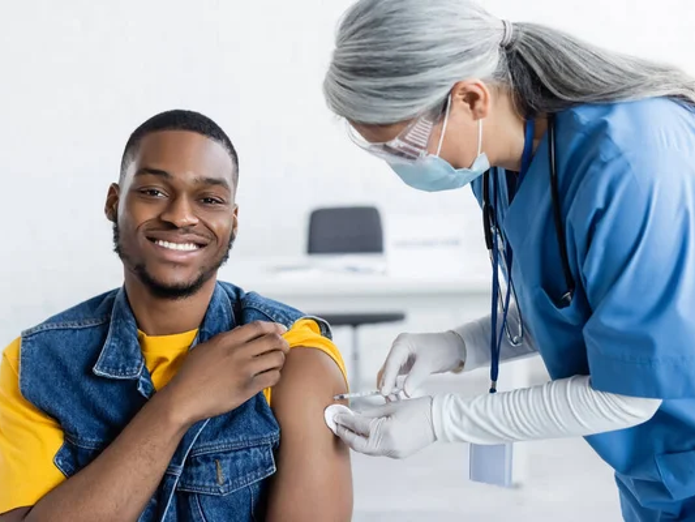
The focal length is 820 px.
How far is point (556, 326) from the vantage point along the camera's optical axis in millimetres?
1203

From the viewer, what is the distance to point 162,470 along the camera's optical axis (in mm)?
1102

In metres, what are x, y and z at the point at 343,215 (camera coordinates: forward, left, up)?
(3.43, 0.02, 0.19)

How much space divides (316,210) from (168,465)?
2.29 meters

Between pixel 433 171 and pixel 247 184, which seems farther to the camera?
pixel 247 184

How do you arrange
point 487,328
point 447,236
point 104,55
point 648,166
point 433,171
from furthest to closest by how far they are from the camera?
1. point 104,55
2. point 447,236
3. point 487,328
4. point 433,171
5. point 648,166

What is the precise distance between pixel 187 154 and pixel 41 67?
2.78 meters

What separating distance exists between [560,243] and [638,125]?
189 mm

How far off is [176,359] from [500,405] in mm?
502

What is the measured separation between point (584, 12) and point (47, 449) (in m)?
3.27

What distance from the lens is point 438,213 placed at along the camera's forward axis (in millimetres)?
3796

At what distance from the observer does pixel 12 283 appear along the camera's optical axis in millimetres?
3785

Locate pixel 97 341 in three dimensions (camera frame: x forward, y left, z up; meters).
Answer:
(1.28, 0.39, -0.12)

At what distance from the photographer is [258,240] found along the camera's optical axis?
384 centimetres

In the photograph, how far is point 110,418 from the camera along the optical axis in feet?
3.97

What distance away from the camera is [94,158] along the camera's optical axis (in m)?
3.75

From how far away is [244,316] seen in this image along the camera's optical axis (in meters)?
1.33

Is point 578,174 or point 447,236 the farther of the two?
point 447,236

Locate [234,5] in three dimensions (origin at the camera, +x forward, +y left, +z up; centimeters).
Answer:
(371, 51, 115)

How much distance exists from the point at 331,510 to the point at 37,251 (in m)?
2.99

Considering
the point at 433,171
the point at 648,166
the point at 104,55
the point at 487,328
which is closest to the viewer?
the point at 648,166

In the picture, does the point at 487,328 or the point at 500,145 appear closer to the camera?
the point at 500,145

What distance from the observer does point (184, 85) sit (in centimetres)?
374
